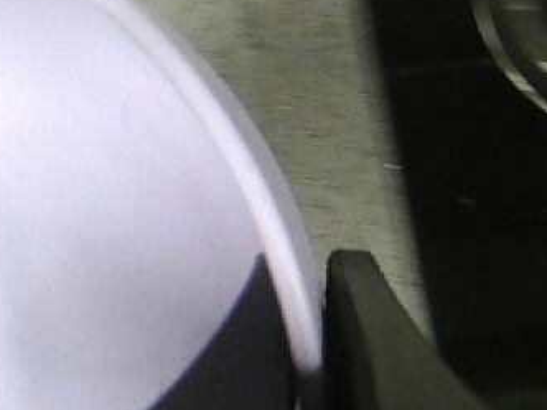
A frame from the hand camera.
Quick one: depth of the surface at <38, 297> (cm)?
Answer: 16.1
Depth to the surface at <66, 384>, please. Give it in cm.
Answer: 16.0
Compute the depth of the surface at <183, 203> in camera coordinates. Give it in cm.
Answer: 14.0
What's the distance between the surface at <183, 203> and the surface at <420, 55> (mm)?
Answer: 295
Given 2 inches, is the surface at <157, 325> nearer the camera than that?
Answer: No
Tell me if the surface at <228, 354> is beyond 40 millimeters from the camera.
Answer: Yes
